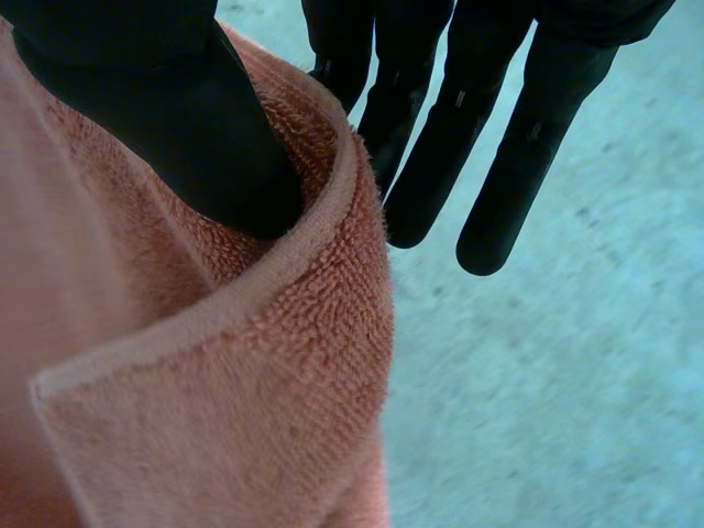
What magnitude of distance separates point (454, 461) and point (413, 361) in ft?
0.434

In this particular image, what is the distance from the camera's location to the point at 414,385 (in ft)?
1.826

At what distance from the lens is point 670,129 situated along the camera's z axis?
68.1 cm

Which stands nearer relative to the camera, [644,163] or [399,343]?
[399,343]

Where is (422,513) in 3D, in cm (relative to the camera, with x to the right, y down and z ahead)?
(9.1, 30.7, 52.3)

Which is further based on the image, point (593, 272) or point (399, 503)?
point (593, 272)

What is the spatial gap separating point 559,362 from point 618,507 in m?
0.189

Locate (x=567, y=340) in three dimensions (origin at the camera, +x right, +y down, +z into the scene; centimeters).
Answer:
(29.8, 10.9, 58.8)

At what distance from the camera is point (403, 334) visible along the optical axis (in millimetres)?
570

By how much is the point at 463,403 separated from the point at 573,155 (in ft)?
1.338

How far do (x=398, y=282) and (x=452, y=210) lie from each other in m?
0.131

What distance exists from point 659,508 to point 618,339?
213 millimetres

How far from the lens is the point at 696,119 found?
0.689 metres

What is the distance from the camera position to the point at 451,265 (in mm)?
597

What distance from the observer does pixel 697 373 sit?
0.589 m

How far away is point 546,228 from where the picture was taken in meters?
0.624

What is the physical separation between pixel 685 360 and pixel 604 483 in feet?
0.680

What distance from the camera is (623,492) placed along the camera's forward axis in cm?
54.8

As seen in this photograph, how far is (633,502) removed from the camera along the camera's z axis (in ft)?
1.791

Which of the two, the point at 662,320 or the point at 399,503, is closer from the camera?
the point at 399,503

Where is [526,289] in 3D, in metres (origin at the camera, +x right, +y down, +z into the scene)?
(0.247, 0.041, 0.599)
